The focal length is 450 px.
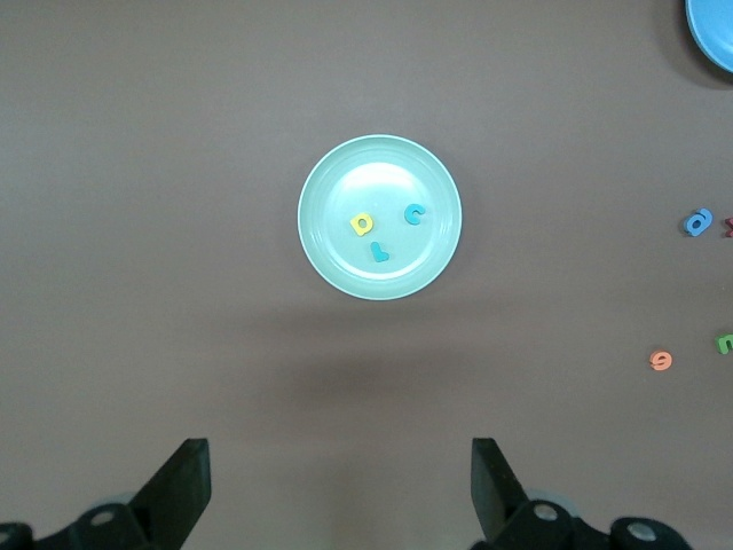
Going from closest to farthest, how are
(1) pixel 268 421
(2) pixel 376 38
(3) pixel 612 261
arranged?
(2) pixel 376 38
(3) pixel 612 261
(1) pixel 268 421

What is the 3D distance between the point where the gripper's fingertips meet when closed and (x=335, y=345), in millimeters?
425

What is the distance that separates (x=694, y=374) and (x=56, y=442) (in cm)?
87.9

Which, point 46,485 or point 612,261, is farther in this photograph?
point 46,485

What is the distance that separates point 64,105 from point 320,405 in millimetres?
495

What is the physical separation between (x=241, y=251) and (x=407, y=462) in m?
0.364

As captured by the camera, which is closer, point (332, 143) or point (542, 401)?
point (332, 143)

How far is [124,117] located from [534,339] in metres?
0.591

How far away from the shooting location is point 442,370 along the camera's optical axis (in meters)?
0.592

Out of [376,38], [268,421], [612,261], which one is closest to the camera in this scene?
[376,38]

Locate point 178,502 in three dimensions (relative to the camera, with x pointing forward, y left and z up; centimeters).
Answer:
(12.5, 5.4, -6.3)

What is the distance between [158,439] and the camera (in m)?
0.611

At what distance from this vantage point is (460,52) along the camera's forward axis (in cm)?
52.8

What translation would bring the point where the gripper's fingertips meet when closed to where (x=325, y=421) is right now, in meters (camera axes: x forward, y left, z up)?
(0.440, 0.050, -0.130)

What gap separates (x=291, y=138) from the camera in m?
0.545

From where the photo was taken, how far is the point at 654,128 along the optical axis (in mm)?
541

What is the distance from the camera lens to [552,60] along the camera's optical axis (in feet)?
1.734

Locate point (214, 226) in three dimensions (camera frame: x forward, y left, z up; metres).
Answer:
(0.563, 0.197, 0.068)

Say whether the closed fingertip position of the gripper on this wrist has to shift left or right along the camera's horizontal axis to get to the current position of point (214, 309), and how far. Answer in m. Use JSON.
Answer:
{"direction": "left", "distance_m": 0.193}

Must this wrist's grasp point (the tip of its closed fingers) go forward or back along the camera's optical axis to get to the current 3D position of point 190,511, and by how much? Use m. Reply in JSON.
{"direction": "back", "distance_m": 0.030}

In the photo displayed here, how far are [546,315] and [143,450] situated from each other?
58.0 centimetres

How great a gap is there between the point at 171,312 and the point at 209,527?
1.047 feet

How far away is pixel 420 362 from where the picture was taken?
23.25 inches

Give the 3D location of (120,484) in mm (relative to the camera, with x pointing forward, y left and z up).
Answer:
(622, 352, -288)

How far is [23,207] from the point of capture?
0.560 m

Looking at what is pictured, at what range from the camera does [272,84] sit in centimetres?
53.5
